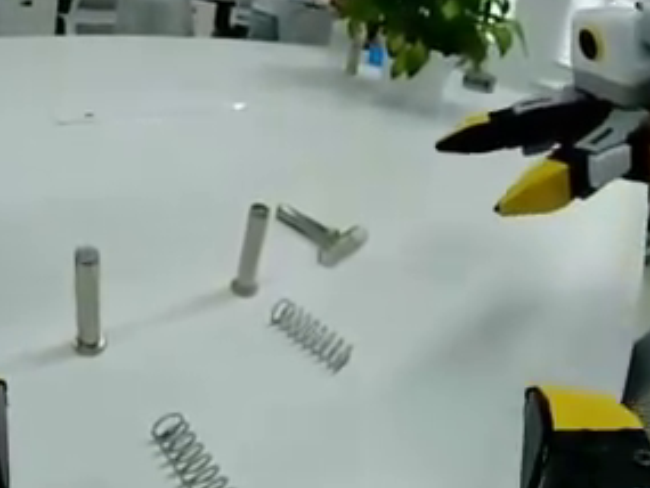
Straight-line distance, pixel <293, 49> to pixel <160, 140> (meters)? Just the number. 1.076
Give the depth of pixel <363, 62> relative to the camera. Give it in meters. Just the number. 1.370
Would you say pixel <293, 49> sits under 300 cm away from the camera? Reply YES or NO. YES.
